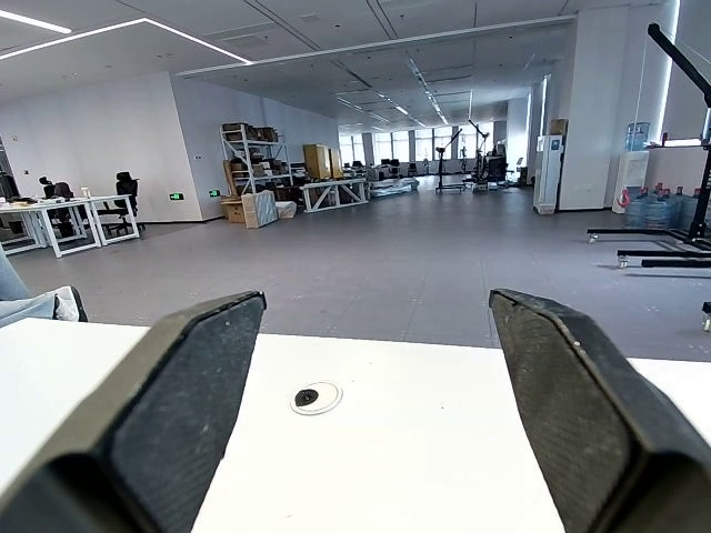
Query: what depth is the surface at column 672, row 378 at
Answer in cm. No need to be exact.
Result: 37
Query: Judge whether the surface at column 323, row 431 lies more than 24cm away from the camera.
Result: yes
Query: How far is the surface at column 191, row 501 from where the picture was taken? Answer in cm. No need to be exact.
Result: 6
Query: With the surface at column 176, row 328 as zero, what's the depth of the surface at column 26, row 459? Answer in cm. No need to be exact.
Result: 26
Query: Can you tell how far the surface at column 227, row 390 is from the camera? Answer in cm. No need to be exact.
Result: 8
